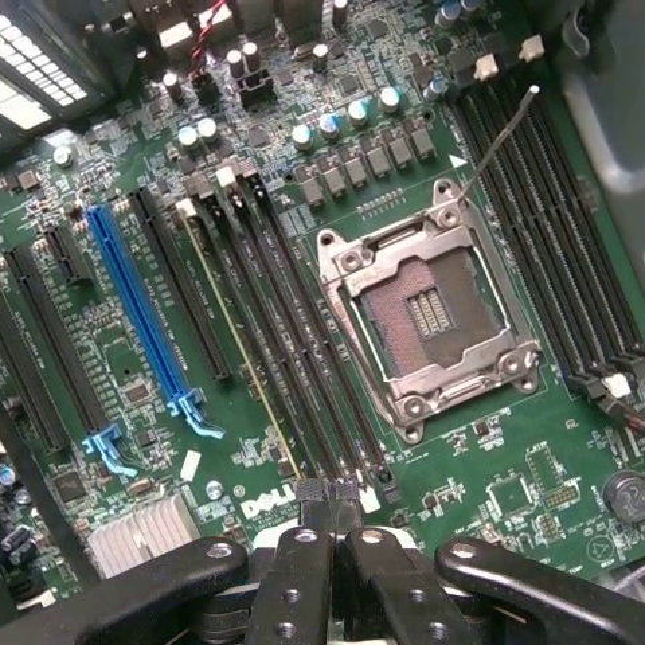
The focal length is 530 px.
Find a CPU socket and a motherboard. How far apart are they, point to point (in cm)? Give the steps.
CPU socket: at (421, 292), depth ≈ 23.2 cm
Motherboard: at (238, 288), depth ≈ 23.5 cm
Gap across the image ≈ 8.0 cm
Depth gap = 23.5 − 23.2 = 0.3 cm
Straight-line distance = √(gap across the image² + depth gap²) = √(8.0² + 0.3²) = 8.0 cm
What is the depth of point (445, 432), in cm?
23.7
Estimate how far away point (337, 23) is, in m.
0.227
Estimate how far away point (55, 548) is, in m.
0.244
